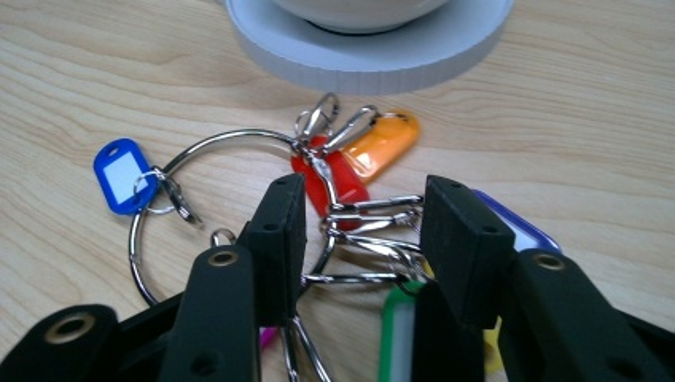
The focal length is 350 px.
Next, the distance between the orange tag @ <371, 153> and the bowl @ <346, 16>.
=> 60 millimetres.
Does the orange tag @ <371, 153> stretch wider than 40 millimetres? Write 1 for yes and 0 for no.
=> 0
